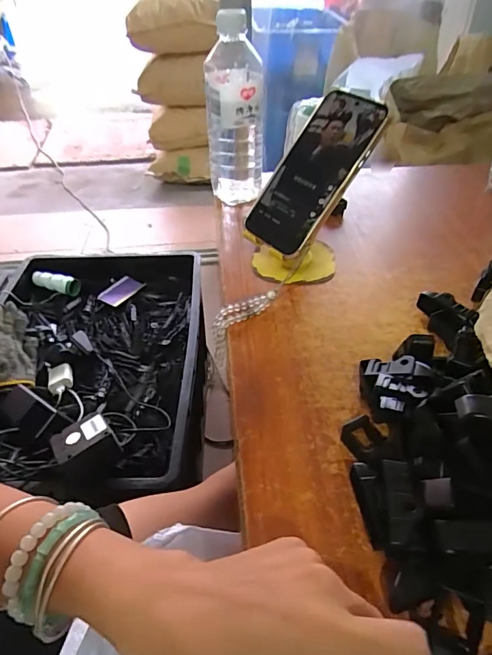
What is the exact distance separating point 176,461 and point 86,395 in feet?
0.807

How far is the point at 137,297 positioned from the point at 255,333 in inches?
25.31

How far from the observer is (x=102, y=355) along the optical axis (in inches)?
34.24

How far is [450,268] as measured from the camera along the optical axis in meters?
0.498

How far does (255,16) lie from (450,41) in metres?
1.316

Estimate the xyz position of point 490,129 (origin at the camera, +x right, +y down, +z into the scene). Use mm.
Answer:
(527, -427, 961)

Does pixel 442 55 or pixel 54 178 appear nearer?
pixel 442 55

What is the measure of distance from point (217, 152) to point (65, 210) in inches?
60.27

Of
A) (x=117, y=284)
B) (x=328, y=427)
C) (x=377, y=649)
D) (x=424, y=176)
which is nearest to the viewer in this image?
(x=377, y=649)

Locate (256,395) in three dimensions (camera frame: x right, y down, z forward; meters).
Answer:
(0.009, 0.055, 0.363)

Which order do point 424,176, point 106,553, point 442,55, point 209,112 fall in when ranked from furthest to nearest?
point 442,55 > point 424,176 > point 209,112 > point 106,553

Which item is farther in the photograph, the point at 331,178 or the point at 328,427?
the point at 331,178

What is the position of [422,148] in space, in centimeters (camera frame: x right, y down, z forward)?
(35.3, -35.9, 89.3)

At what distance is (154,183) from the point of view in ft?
6.599

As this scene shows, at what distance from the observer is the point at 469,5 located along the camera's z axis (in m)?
1.310

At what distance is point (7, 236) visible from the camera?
5.762ft

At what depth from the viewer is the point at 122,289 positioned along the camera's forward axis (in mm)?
1026

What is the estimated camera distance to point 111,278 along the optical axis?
106.0 cm

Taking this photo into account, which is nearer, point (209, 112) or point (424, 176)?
point (209, 112)

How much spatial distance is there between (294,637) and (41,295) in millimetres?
1008

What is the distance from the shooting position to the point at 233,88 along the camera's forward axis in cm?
51.2

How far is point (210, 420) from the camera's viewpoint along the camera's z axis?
1.074 meters

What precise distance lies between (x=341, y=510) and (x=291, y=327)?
0.180 m
